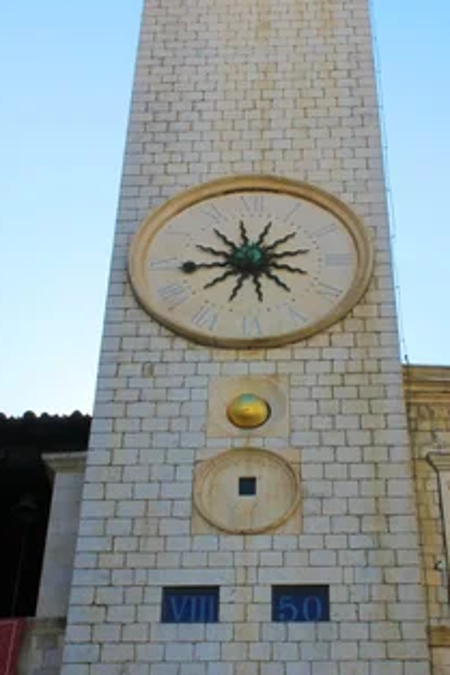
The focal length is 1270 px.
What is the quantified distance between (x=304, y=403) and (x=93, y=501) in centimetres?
217

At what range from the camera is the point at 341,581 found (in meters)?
10.4

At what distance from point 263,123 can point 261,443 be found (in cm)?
453

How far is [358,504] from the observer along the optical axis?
10947 millimetres

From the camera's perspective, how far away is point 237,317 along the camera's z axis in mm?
12572

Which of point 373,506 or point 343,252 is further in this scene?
point 343,252

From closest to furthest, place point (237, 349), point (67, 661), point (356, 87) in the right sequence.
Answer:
point (67, 661) < point (237, 349) < point (356, 87)

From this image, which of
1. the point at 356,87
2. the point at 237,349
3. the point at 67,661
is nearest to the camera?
the point at 67,661

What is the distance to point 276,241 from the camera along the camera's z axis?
13.2 m

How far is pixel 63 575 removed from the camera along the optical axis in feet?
37.5

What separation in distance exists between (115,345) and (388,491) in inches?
124

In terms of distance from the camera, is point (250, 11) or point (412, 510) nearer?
point (412, 510)

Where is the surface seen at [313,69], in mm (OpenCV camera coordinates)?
(1043, -3154, 15120)

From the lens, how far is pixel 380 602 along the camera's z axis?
10.3 meters

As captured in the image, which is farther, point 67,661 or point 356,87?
point 356,87

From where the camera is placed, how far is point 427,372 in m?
12.4

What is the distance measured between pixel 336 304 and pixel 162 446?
7.83 feet

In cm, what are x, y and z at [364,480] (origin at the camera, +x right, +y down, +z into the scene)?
(123, 126, 1113)

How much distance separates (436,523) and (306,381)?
1.79m

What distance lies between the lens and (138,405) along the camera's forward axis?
39.0 ft

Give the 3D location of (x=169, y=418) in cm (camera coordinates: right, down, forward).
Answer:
(-52, 75, 1175)

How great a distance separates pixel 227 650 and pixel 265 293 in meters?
4.04

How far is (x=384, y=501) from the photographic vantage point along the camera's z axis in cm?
1093
